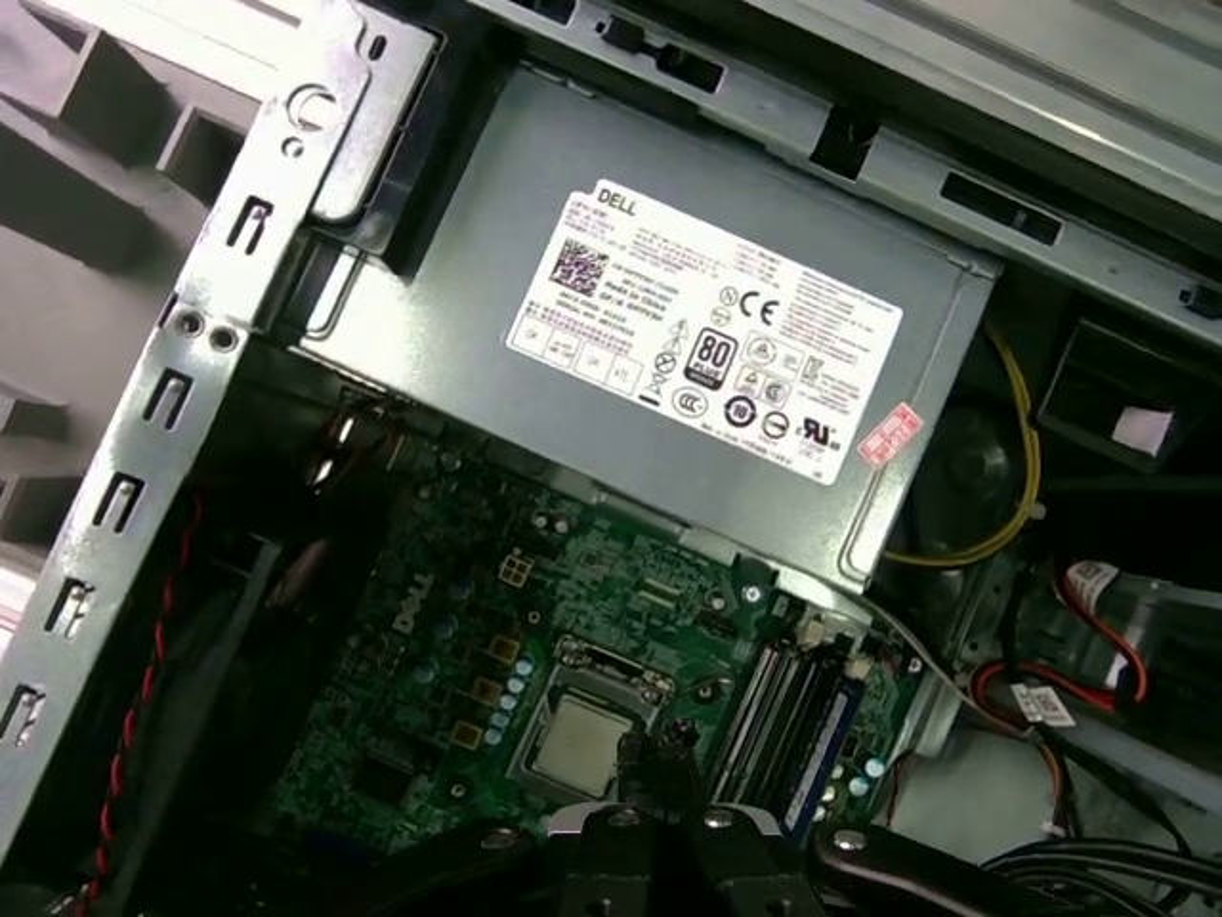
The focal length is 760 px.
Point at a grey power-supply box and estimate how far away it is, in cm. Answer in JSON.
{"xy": [573, 211], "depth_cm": 16.4}
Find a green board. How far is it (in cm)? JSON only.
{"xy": [411, 726], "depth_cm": 29.9}
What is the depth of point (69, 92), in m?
0.275
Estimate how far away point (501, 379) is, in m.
0.163
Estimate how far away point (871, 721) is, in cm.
30.4
